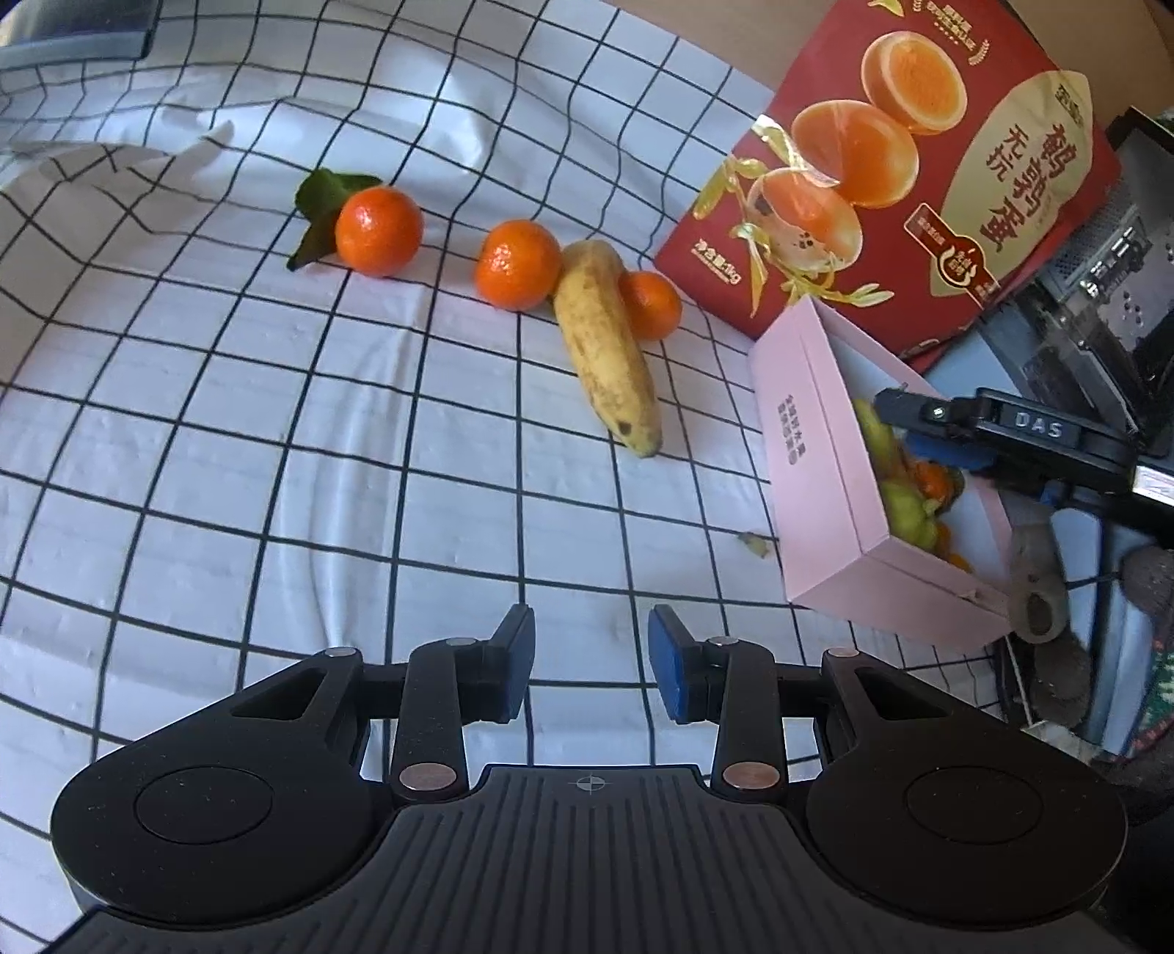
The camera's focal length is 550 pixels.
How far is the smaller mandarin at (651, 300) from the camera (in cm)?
31.3
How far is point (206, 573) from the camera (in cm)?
14.5
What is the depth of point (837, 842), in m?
0.047
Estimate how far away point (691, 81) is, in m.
0.315
